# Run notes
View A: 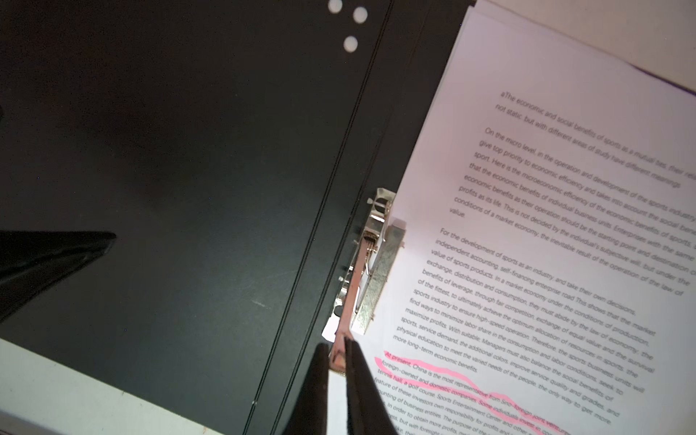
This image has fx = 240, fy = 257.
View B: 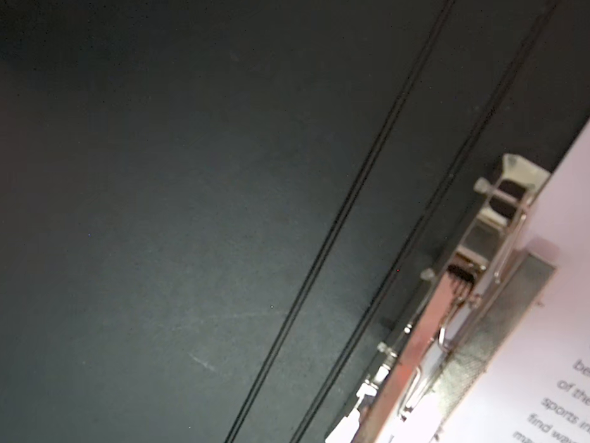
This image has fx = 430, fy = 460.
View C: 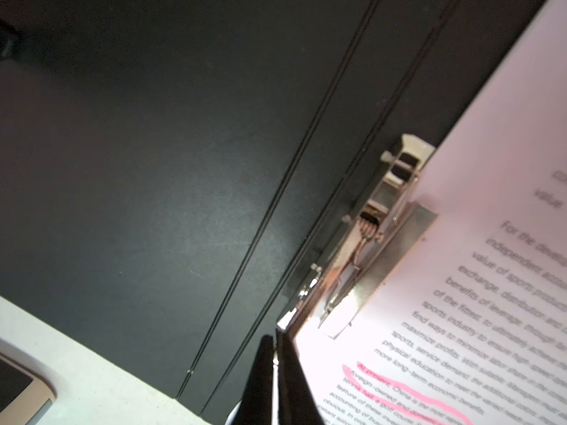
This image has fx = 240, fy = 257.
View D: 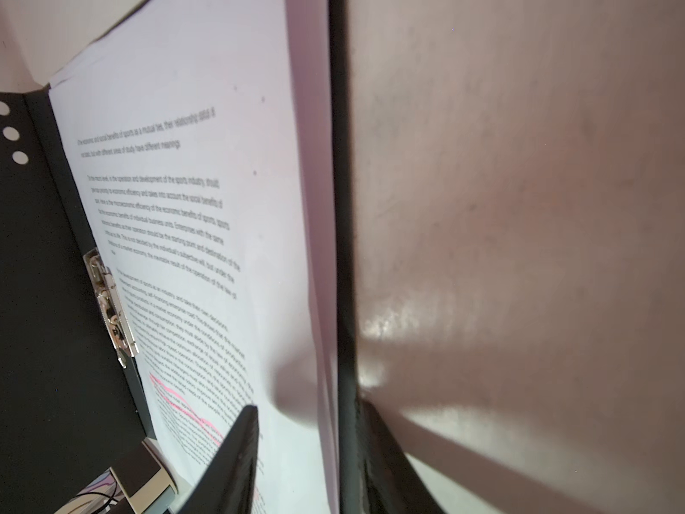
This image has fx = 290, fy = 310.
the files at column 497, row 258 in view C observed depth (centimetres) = 9
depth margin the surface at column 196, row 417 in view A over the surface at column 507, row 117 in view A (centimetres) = 5
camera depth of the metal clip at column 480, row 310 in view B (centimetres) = 11
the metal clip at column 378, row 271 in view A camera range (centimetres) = 16
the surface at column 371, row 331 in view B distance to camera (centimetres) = 13
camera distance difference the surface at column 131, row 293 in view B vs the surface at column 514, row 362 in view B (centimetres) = 3
